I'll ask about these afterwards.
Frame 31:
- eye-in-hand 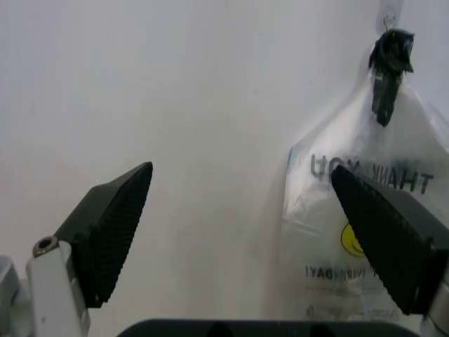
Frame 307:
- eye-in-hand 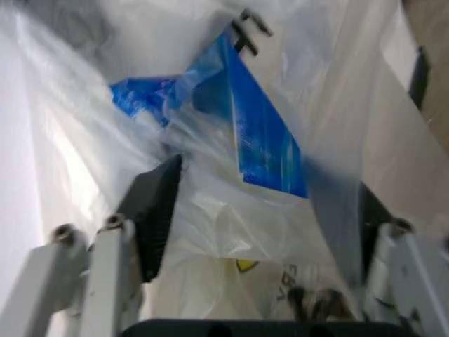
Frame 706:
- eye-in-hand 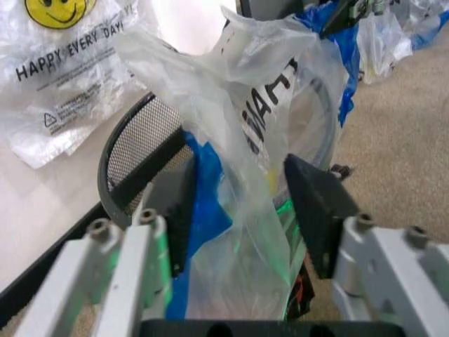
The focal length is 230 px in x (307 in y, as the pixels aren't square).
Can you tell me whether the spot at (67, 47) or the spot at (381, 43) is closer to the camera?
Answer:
spot at (67, 47)
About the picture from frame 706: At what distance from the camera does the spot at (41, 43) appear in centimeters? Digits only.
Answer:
36.2
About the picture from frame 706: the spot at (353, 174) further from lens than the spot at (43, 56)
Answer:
Yes.
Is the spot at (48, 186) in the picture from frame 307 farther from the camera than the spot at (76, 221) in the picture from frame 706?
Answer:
No.
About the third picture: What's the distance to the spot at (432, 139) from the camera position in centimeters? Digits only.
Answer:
51.2
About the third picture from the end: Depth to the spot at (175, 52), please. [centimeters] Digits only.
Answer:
38.0
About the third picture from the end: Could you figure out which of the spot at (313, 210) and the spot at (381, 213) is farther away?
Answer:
spot at (313, 210)
